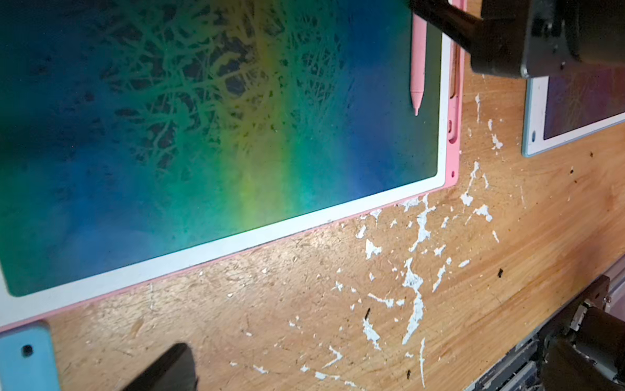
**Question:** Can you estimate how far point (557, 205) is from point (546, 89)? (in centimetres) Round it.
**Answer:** 14 cm

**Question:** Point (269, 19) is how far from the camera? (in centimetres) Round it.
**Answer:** 17 cm

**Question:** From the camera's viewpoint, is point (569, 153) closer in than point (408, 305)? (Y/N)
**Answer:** N

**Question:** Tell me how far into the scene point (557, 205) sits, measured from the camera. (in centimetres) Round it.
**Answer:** 37 cm

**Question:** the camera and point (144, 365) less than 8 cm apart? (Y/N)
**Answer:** N

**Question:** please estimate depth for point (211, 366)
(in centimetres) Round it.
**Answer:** 21 cm

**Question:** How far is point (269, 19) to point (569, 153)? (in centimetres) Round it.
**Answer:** 36 cm

